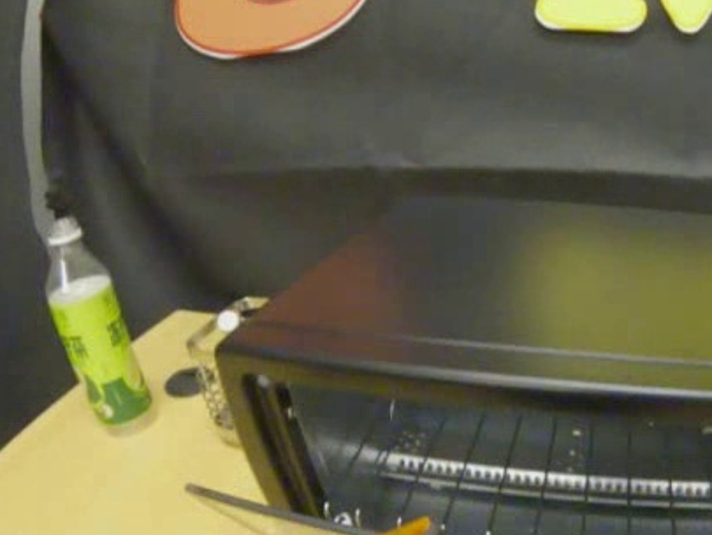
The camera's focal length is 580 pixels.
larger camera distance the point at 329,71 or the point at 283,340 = point at 329,71
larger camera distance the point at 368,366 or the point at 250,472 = point at 250,472
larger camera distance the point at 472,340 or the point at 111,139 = point at 111,139
